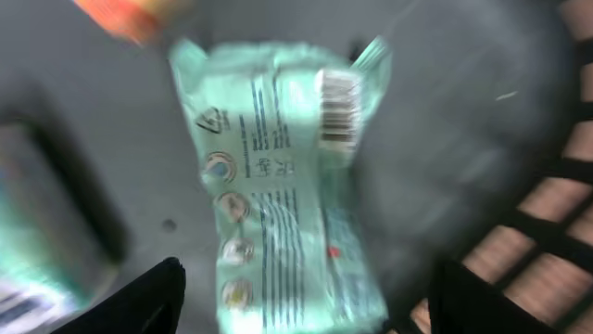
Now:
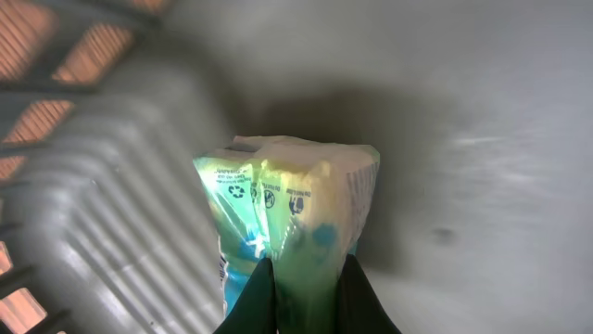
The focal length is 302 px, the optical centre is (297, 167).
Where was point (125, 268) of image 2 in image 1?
out of view
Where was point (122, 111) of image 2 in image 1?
out of view
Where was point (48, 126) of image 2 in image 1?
out of view
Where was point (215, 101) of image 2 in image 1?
out of view
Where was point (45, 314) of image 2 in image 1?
out of view
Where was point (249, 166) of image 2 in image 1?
out of view
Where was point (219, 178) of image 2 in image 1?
out of view
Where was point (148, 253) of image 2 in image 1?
out of view
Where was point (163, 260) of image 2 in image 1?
out of view
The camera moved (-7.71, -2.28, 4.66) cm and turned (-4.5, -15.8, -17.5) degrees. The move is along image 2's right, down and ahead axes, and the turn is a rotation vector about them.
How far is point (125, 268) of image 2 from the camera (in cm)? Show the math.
In image 1: out of view, so can't triangulate
Depth ≈ 15.2 cm
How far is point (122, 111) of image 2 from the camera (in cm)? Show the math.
In image 1: out of view, so can't triangulate
Depth ≈ 12.2 cm
